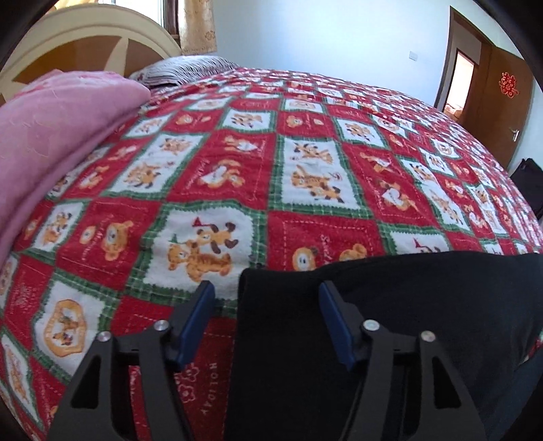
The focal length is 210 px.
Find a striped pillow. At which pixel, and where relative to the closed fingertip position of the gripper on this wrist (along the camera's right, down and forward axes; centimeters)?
(176,70), offset (-35.9, -69.3, 46.9)

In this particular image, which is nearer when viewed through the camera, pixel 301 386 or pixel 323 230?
pixel 301 386

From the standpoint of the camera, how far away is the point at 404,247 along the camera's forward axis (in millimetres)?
150

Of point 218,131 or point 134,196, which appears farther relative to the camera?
point 218,131

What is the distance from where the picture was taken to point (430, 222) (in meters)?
0.173

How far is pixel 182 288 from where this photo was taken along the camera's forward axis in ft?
0.403

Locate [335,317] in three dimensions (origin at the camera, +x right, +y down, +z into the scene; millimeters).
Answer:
(30, 37, 81)

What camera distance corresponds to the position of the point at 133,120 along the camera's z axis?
0.333 metres

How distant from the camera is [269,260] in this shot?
0.140m

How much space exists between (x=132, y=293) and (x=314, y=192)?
0.176m

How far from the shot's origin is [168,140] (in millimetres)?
262

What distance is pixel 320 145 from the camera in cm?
26.2

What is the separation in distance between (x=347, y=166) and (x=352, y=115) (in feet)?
0.727

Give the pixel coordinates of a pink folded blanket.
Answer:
(51, 142)

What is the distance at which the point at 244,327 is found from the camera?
0.097 m

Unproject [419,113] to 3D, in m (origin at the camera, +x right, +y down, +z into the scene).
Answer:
(0.658, -0.503, 0.594)

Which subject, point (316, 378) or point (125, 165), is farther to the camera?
point (125, 165)

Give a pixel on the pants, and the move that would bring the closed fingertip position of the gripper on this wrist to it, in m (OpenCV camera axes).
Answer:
(407, 322), offset (0.089, 0.022, -0.033)

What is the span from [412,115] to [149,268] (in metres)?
0.876
